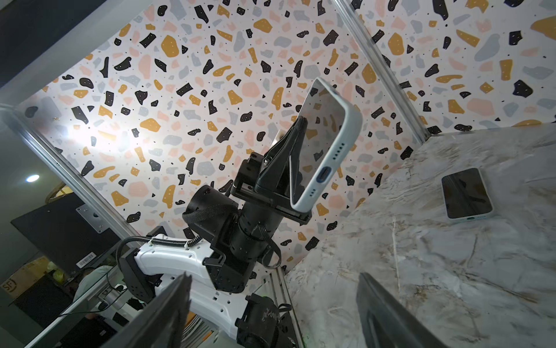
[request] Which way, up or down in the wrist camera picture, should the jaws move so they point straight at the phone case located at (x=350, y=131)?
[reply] In the wrist camera frame, the gripper points at the phone case located at (x=350, y=131) by going up.
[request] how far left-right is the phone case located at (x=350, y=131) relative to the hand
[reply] The TCP must translate sideways to align with the phone case located at (x=350, y=131), by 4.2 centimetres right.
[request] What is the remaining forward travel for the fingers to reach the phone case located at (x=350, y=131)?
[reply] Depth-wise, along the approach, the phone case located at (x=350, y=131) lies in front of the fingers by 3.8 centimetres.
